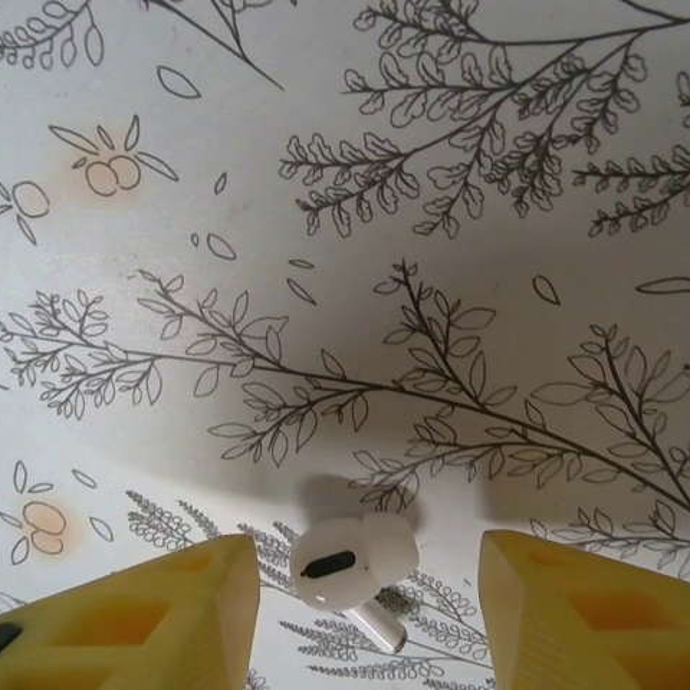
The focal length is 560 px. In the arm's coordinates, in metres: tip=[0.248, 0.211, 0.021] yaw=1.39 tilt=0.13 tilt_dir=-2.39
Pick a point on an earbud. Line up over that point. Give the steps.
Earbud: at (347, 559)
Spot straight below the gripper: (370, 549)
Error right in the image ≈ -0.004 m
Error up in the image ≈ -0.002 m
Image right, in the arm's axes = (cos(yaw), sin(yaw)) = (cos(1.39), sin(1.39)) = (0.180, 0.984)
Image up, in the arm's axes = (-sin(yaw), cos(yaw)) = (-0.984, 0.180)
Move = error right × image right + error up × image up = -0.004 × (0.180, 0.984) + (-0.002) × (-0.984, 0.180) = (0.001, -0.004) m
Target = tip + move = (0.248, 0.211) + (0.001, -0.004) = (0.249, 0.207) m
Distance to move = √(0.001² + (-0.004)²) = 0.004 m
Already lined up (within 0.02 m)? 0.004 < 0.02, so yes
